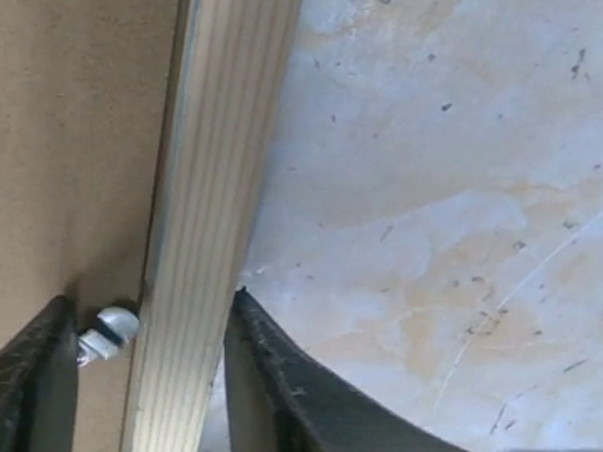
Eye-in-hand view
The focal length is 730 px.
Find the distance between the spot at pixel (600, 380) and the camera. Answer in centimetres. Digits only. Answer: 19
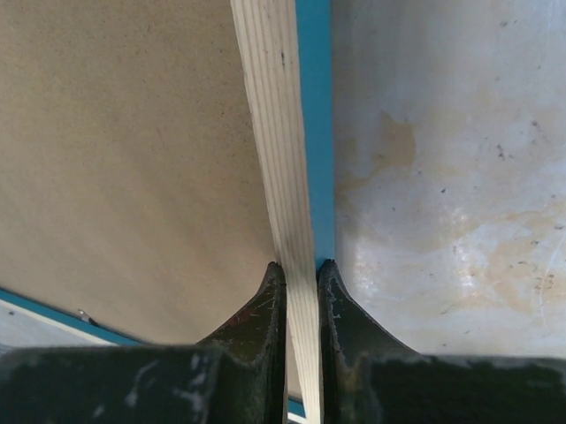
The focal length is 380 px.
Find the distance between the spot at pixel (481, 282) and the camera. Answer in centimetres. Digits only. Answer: 15
